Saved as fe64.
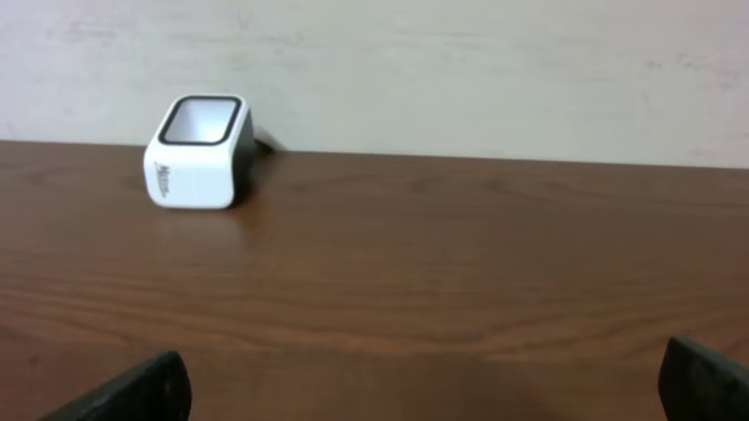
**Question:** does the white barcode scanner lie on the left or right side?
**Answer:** left

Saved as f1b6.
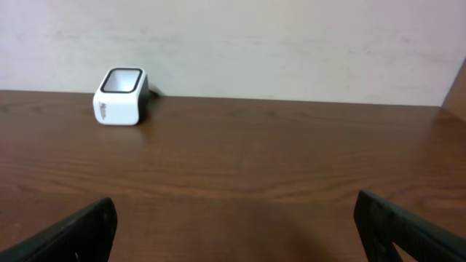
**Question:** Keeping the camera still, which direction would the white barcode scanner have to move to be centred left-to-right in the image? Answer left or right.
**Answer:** right

